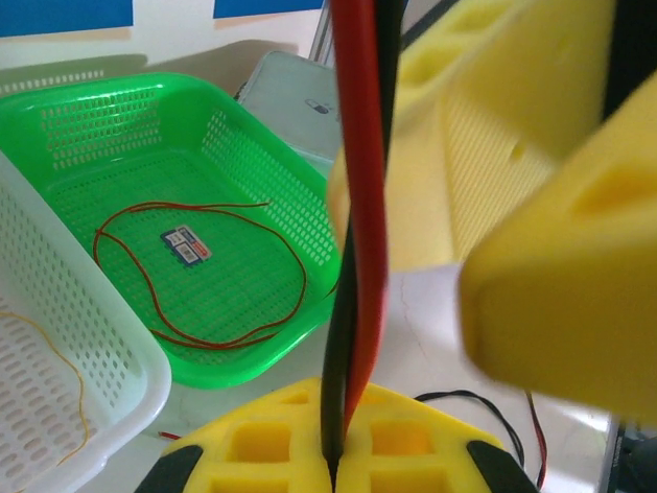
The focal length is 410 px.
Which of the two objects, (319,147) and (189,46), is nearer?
(319,147)

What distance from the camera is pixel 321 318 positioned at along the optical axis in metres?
0.351

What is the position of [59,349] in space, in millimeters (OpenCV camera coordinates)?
(-231, 88, 348)

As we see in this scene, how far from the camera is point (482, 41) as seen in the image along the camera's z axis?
0.208ft

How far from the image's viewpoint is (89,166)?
490 mm

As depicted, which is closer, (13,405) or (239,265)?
(13,405)

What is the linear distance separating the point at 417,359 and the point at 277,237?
0.729 ft

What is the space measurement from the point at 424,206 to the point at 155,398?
0.831 ft

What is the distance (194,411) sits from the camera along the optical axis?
0.360m

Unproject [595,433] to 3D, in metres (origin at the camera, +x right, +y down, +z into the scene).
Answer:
(0.316, 0.222, 0.481)

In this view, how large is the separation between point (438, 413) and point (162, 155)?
0.552 m

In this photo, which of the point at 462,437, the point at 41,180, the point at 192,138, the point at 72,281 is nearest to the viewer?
the point at 462,437

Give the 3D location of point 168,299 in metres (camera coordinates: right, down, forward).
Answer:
(-0.163, 0.054, 0.418)

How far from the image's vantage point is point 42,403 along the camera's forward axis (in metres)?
0.322

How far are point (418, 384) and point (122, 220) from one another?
376mm

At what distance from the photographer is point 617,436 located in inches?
18.74

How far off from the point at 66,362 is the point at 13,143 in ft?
0.742

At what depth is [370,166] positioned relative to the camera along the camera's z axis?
0.154 feet

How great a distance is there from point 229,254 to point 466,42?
0.435 metres

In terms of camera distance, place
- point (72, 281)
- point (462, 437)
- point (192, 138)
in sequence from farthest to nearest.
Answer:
point (192, 138) > point (72, 281) > point (462, 437)

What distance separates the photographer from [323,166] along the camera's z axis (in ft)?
1.713

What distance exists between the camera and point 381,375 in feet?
1.453

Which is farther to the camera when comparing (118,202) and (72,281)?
(118,202)
